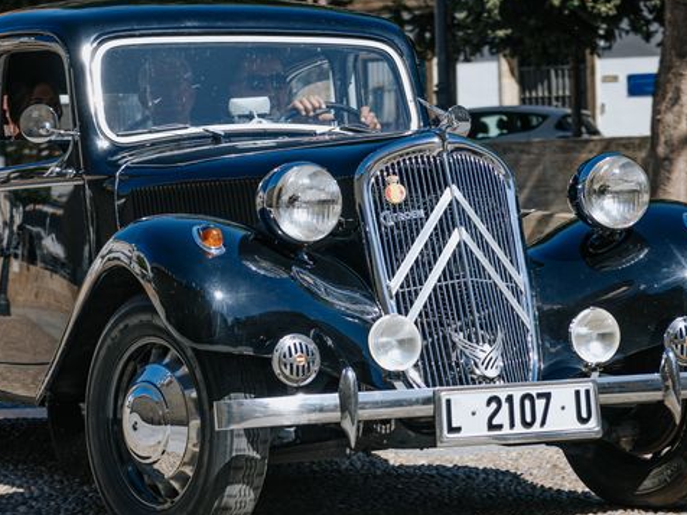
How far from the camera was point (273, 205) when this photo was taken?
5310mm

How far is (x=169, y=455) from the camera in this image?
529 centimetres

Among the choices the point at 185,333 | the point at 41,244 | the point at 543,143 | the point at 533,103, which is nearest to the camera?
the point at 185,333

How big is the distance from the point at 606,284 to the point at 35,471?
278 cm

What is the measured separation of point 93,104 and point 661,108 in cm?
1200

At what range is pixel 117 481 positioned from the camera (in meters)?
5.50

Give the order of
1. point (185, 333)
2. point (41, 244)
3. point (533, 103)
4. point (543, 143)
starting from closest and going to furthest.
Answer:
point (185, 333), point (41, 244), point (543, 143), point (533, 103)

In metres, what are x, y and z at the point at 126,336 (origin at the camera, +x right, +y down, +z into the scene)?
(-0.71, 0.26, 5.48)

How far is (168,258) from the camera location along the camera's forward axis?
17.2 feet

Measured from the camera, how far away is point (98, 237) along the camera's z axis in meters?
6.16

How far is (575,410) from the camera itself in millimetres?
5265

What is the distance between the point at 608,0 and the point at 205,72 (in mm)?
19989

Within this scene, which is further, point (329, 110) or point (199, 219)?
point (329, 110)

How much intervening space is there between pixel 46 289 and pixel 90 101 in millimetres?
743

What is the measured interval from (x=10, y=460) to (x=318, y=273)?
109 inches

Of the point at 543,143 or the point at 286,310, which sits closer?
the point at 286,310

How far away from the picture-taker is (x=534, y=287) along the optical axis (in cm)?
572

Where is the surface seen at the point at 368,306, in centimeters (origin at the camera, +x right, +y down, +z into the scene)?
(8, 16, 533)

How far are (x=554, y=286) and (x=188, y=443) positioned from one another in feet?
4.64

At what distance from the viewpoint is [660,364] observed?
18.5 feet

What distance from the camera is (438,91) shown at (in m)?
23.5

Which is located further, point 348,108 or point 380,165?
point 348,108

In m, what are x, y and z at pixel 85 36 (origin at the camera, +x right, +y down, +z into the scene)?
(-1.01, -0.86, 6.52)
